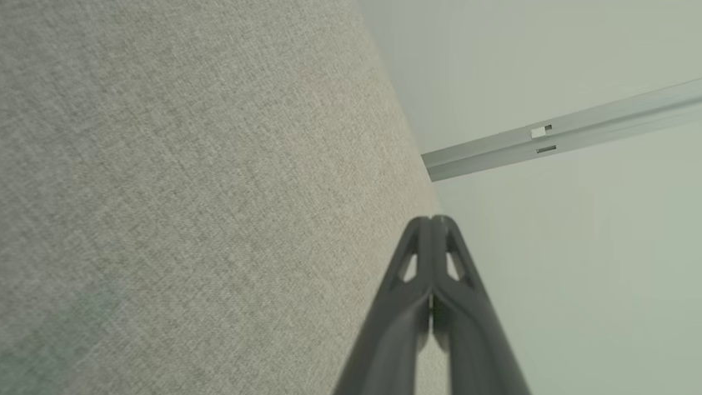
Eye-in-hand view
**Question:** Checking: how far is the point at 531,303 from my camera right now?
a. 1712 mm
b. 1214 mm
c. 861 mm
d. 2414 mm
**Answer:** c. 861 mm

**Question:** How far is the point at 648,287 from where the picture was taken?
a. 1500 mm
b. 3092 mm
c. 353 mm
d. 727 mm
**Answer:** d. 727 mm

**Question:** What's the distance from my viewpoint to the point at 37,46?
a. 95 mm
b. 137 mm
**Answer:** b. 137 mm

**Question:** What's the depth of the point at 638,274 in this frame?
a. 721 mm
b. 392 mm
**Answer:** a. 721 mm

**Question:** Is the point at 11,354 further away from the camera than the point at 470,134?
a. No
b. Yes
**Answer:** a. No

